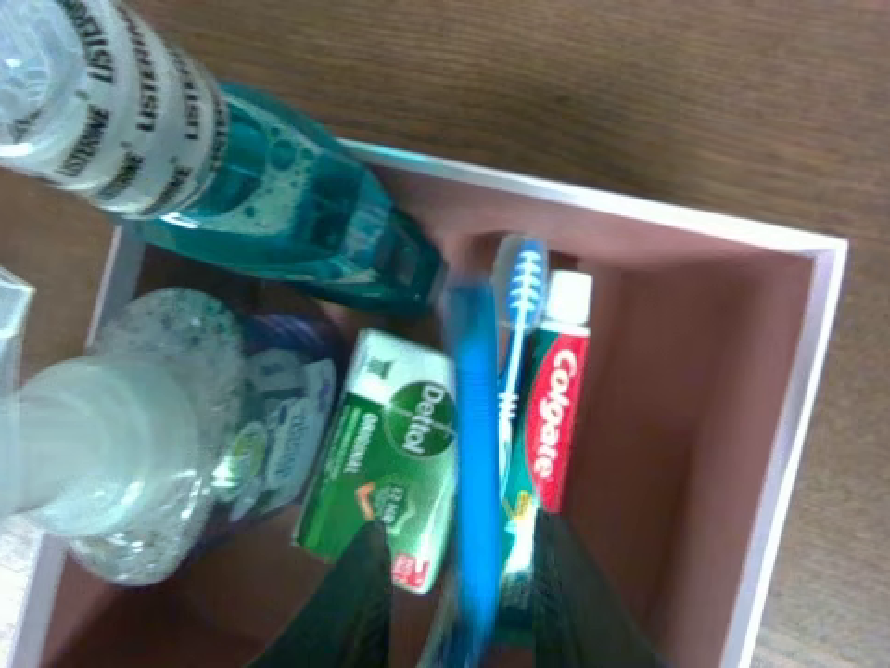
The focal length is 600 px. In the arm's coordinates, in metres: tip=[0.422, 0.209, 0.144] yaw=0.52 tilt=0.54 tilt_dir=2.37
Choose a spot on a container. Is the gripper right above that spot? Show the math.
Container: at (692, 323)
Spot straight below the gripper: (492, 459)
Gap right in the image ≈ 0.074 m
Gap up in the image ≈ 0.051 m
Image right, in the arm's axes = (cos(yaw), sin(yaw)) = (cos(0.52), sin(0.52)) = (0.868, 0.497)
Image up, in the arm's axes = (-sin(yaw), cos(yaw)) = (-0.497, 0.868)
Move = gap right × image right + gap up × image up = 0.074 × (0.868, 0.497) + 0.051 × (-0.497, 0.868) = (0.039, 0.081) m
Target = tip + move = (0.422, 0.209) + (0.039, 0.081) = (0.461, 0.290) m
Length of the move = √(0.039² + 0.081²) = 0.090 m
Lined up (within 0.02 m)? 0.090 ≥ 0.02, so no
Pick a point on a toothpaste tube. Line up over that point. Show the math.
Toothpaste tube: at (544, 429)
Spot straight below the gripper: (492, 459)
Gap right in the image ≈ 0.018 m
Gap up in the image ≈ 0.011 m
Image right, in the arm's axes = (cos(yaw), sin(yaw)) = (cos(0.52), sin(0.52)) = (0.868, 0.497)
Image up, in the arm's axes = (-sin(yaw), cos(yaw)) = (-0.497, 0.868)
Move = gap right × image right + gap up × image up = 0.018 × (0.868, 0.497) + 0.011 × (-0.497, 0.868) = (0.010, 0.018) m
Target = tip + move = (0.422, 0.209) + (0.010, 0.018) = (0.432, 0.227) m
Length of the move = √(0.010² + 0.018²) = 0.021 m
Lined up already (within 0.02 m)? 0.021 ≥ 0.02, so no
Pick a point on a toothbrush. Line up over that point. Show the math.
Toothbrush: at (520, 269)
Spot straight below the gripper: (492, 459)
Gap right in the image ≈ 0.009 m
Gap up in the image ≈ 0.068 m
Image right, in the arm's axes = (cos(yaw), sin(yaw)) = (cos(0.52), sin(0.52)) = (0.868, 0.497)
Image up, in the arm's axes = (-sin(yaw), cos(yaw)) = (-0.497, 0.868)
Move = gap right × image right + gap up × image up = 0.009 × (0.868, 0.497) + 0.068 × (-0.497, 0.868) = (-0.026, 0.063) m
Target = tip + move = (0.422, 0.209) + (-0.026, 0.063) = (0.396, 0.272) m
Length of the move = √((-0.026)² + 0.063²) = 0.068 m
Lined up already (within 0.02 m)? 0.068 ≥ 0.02, so no
